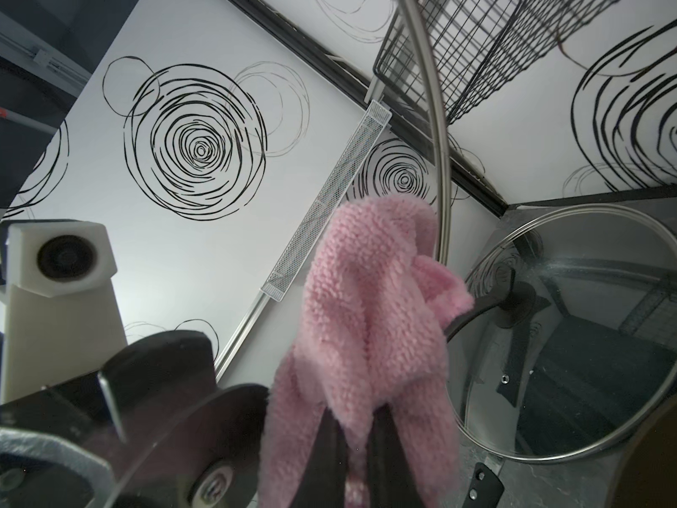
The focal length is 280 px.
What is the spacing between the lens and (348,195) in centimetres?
71.1

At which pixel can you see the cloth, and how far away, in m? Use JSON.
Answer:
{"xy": [367, 329], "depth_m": 0.089}

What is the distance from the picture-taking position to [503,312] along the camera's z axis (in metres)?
0.339

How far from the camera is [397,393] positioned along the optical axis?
0.273 ft

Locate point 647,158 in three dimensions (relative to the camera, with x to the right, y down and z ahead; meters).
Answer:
(0.436, -0.125, 0.369)

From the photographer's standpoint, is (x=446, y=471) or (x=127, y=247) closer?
(x=446, y=471)

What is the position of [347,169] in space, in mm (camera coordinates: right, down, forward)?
(22, -180, 650)

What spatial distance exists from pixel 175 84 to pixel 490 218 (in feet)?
2.692

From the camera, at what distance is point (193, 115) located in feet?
2.213

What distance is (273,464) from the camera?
0.093m

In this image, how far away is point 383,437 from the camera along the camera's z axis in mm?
74

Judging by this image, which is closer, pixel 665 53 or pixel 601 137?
pixel 665 53

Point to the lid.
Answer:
(440,153)

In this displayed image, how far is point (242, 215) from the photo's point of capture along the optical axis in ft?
2.275

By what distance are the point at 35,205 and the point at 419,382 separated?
0.912m

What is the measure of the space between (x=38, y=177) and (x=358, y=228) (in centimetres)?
88.6

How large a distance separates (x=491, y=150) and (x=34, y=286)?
27.37 inches

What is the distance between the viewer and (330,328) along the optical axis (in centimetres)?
8.3

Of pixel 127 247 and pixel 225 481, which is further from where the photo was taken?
pixel 127 247
